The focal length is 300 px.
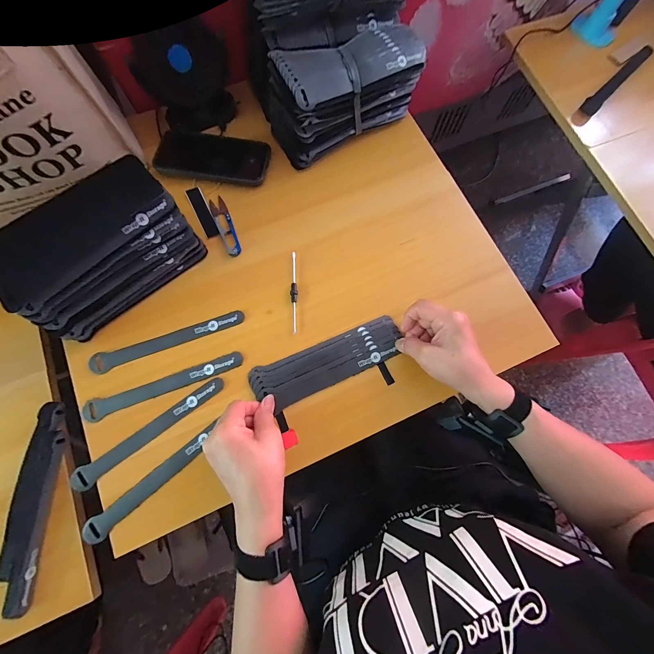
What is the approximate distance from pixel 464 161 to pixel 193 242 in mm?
1024

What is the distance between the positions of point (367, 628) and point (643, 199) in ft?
2.941

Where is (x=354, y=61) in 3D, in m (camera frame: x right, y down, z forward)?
(0.036, -0.348, 0.398)

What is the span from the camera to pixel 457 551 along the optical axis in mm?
254

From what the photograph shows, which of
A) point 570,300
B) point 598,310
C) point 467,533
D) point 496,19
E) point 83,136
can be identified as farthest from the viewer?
point 570,300

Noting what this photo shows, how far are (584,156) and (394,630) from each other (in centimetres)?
72.9

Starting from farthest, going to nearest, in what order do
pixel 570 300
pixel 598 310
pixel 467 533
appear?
1. pixel 570 300
2. pixel 598 310
3. pixel 467 533

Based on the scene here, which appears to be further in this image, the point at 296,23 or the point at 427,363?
the point at 296,23

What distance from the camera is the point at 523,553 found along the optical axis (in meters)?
0.232

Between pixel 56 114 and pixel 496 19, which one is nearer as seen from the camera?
pixel 56 114

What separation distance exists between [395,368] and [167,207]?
1.110 ft

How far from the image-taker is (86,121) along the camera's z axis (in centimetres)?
35.8

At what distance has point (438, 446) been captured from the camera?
1.449 ft

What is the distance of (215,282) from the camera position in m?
0.420

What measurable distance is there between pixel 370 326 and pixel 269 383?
0.487 feet

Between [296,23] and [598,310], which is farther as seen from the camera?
[598,310]

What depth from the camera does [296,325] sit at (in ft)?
1.313

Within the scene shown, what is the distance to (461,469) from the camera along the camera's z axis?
16.81 inches

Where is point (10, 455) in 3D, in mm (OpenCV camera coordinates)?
(-492, 200, 473)

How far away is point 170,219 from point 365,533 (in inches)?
18.93

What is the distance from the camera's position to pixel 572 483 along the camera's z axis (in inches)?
12.67

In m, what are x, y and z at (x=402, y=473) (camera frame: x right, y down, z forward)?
(0.112, 0.216, 0.448)

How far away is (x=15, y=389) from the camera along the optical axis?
1.695 feet
